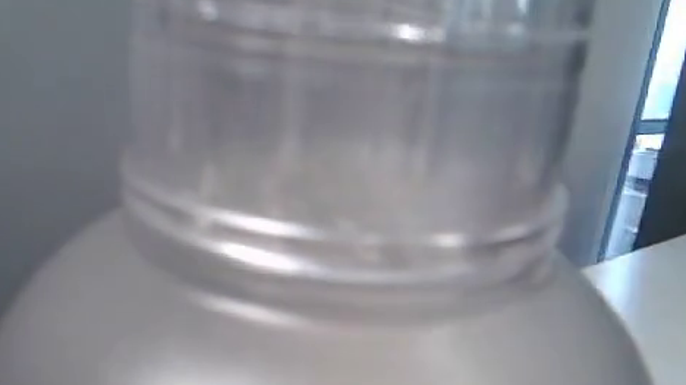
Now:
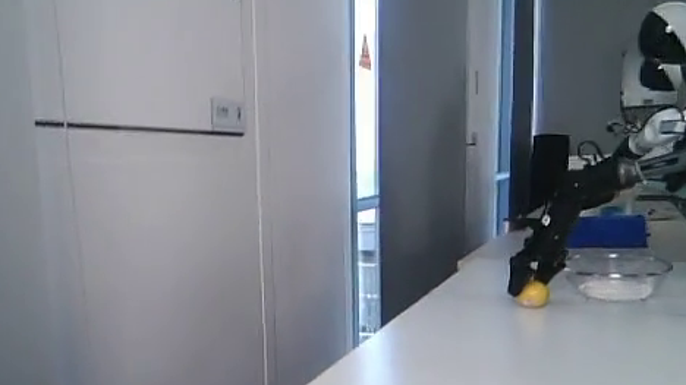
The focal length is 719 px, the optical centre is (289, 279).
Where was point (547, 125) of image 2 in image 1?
out of view
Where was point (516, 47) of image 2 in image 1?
out of view
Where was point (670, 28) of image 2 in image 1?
out of view
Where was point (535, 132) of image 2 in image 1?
out of view
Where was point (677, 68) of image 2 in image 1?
out of view
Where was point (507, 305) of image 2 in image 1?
out of view
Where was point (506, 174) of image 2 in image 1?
out of view
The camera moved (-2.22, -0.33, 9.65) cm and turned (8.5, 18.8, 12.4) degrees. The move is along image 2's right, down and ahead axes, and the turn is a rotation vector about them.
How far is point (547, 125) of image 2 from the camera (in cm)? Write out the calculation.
Same point in image 1: out of view, so can't triangulate
Depth by eye ≈ 412.8 cm
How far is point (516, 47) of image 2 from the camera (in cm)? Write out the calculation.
Same point in image 1: out of view, so can't triangulate
Depth by eye ≈ 413.4 cm
